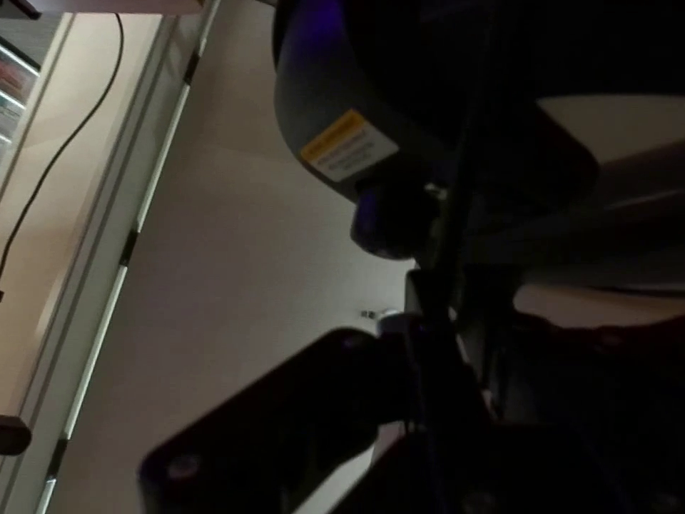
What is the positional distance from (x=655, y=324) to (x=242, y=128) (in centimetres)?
164.4

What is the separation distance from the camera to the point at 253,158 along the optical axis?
5.527ft

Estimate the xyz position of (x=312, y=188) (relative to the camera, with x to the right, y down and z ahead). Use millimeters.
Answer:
(-95, -218, 1679)

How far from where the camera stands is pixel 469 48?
0.137 metres

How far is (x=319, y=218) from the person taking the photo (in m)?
1.669

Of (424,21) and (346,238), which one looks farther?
(346,238)

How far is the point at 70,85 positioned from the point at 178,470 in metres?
1.817

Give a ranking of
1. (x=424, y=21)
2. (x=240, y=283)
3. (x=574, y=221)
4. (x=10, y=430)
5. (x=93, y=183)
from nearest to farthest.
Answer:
(x=424, y=21) → (x=574, y=221) → (x=10, y=430) → (x=93, y=183) → (x=240, y=283)

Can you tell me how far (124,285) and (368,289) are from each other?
2.435ft

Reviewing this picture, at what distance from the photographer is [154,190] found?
1.655 meters

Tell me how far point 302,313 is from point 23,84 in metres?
2.131

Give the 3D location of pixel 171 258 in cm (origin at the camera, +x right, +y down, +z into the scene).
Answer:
(-52.2, 0.6, 161.3)

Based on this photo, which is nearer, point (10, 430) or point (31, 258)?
point (10, 430)

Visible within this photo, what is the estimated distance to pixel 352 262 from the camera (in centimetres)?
166.9

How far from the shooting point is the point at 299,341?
1.626 metres

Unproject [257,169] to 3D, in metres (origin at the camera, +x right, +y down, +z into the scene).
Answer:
(-0.270, -0.279, 1.680)

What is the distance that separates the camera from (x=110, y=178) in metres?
1.491

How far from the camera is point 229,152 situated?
168.6 cm

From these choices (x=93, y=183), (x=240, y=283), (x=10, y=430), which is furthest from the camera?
(x=240, y=283)

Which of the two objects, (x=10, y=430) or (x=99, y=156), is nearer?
(x=10, y=430)

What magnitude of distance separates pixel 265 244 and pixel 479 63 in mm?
1532

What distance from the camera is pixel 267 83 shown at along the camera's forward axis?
1.727 m

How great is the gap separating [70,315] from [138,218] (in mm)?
347
